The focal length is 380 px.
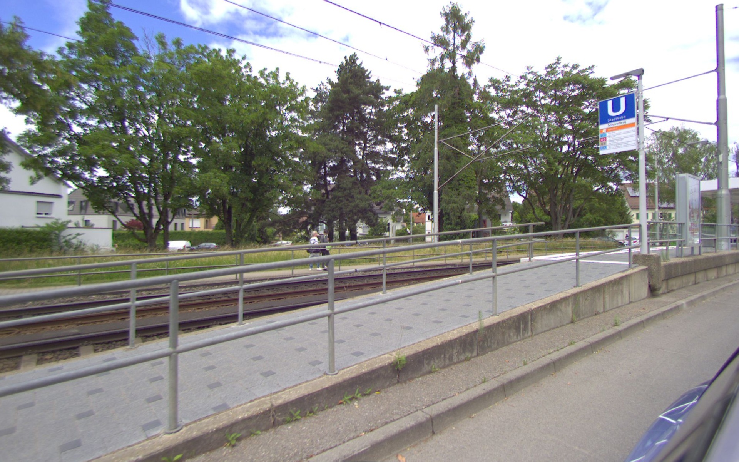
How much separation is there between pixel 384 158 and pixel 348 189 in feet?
19.9

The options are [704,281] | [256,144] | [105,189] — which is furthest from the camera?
[256,144]

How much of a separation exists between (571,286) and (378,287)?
6238mm

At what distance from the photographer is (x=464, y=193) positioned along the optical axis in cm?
2732

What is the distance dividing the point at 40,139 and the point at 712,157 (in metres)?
60.6

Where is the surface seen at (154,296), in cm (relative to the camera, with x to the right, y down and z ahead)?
(-524, 168, 952)

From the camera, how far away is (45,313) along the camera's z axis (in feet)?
26.5

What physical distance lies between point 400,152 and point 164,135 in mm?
24155

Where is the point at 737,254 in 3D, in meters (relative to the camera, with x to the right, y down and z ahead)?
(11.85, 0.84, 12.14)

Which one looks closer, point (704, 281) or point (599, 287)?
point (599, 287)

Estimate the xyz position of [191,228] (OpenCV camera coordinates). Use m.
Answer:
(-31.54, 0.24, 69.70)

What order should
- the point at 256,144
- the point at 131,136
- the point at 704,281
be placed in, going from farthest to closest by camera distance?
the point at 256,144 > the point at 131,136 > the point at 704,281

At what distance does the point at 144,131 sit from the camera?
22.7m

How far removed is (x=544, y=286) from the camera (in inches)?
236

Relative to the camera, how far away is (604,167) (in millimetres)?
34975

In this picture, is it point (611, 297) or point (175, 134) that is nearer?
point (611, 297)

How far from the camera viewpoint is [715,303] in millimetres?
7918

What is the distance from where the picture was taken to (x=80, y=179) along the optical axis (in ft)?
66.8

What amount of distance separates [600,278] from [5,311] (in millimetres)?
11404

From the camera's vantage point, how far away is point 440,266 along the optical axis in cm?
1621

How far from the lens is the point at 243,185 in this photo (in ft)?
82.9

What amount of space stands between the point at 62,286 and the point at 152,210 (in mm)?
12008
